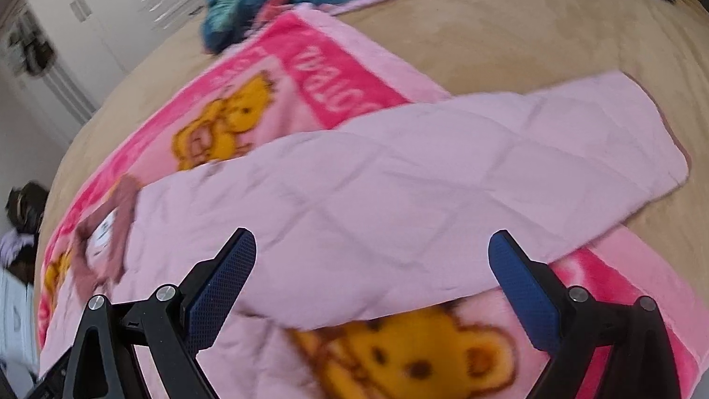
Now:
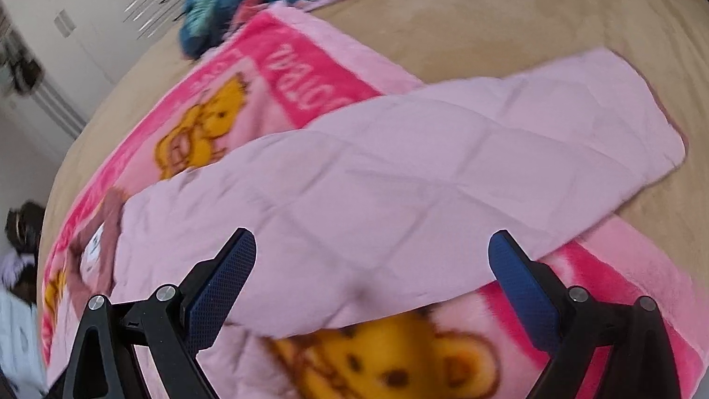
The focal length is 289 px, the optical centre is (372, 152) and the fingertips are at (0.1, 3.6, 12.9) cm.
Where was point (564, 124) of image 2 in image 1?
[580, 139]
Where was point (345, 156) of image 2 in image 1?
[380, 158]
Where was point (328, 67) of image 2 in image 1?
[357, 72]
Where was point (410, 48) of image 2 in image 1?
[436, 59]
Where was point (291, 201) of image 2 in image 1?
[325, 197]
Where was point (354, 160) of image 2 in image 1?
[388, 162]
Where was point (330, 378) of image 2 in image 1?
[353, 370]
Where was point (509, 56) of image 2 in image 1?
[530, 73]
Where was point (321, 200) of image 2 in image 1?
[357, 198]
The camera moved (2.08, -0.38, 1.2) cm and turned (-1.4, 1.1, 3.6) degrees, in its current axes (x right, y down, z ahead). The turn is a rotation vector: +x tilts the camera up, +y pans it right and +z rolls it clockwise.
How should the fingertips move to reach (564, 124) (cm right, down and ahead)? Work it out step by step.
Match in image 1: (580, 139)
Lens distortion: too large to triangulate
Depth ≈ 18.0 cm
Right of the camera ≈ 14.3 cm
Down from the camera ≈ -2.1 cm
From the fingertips = (right, down, depth) - fingertips = (14.3, -2.1, 18.0) - (0.1, 3.6, 12.9) = (14.2, -5.7, 5.1) cm
Between the fingers? no
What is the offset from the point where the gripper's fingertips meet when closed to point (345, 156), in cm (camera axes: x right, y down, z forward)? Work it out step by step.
Match in image 1: (380, 158)
Lens distortion: small
Corrected for the turn = (380, 158) rotated by (1.4, -1.1, -3.6) degrees = (375, 151)
Disparity in x = 375 - 345 = 30 px
Pixels from centre = 375 - 372 = 3 px
Depth = (focal length · move right - pixels from centre · move ahead) / disparity = (289 · 2.08 - 3 · 1.2) / 30 = (601.12 - 3.6) / 30 = 597.52 / 30 = 19.9 cm
Right of the camera = (x - centre x) · depth / focal length = (345 - 372) · 19.9 / 289 = -1.9 cm
Down from the camera = (y - centre y) · depth / focal length = (156 - 152) · 19.9 / 289 = 0.3 cm
From the fingertips = (right, down, depth) - fingertips = (-1.9, 0.3, 19.9) - (0.1, 3.6, 12.9) = (-2.0, -3.3, 7.0) cm
Between the fingers? no
